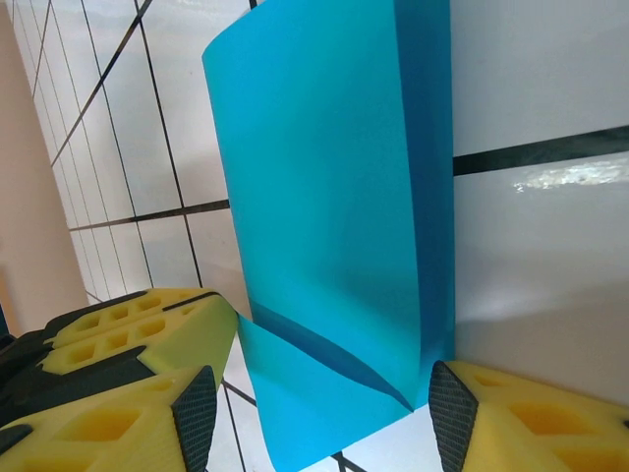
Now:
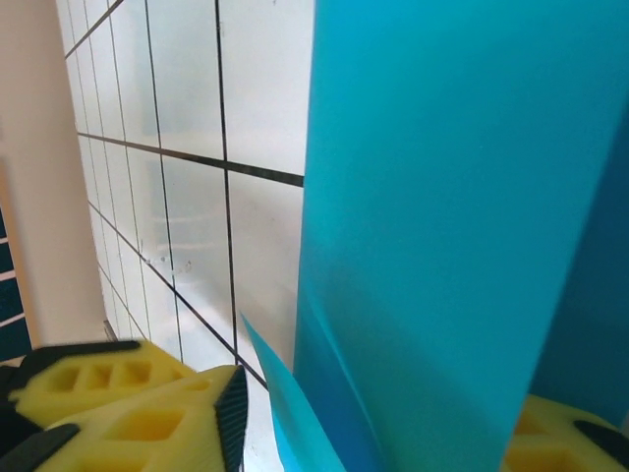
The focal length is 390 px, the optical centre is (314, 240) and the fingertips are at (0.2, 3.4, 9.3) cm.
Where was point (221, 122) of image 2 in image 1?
[174, 175]
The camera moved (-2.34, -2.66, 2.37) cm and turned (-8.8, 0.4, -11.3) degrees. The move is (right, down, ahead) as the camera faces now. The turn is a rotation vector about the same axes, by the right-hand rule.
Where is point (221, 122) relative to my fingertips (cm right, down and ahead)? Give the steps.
Match in image 1: (174, 175)
Lens distortion: small
Corrected for the turn = (174, 175) rotated by (8.8, -0.4, 11.3) degrees = (187, 83)
Disparity in y = 83 - 122 = -39 px
Pixels from centre = 83 - 240 = -157 px
Depth = (focal length * move down - pixels from centre * move ahead) / disparity = (390 * (-2.66) - (-157) * 2.37) / (-39) = (-1037.4 - (-372.09)) / (-39) = -665.31 / (-39) = 17.1 cm
Right of the camera = (x - centre x) * depth / focal length = (221 - 314) * 17.1 / 390 = -4.1 cm
Down from the camera = (y - centre y) * depth / focal length = (122 - 240) * 17.1 / 390 = -5.2 cm
Offset = (right, down, depth) - fingertips = (-4.1, -5.2, 17.1) - (0.2, 3.4, 9.3) = (-4.3, -8.6, 7.8) cm
Between the fingers? no
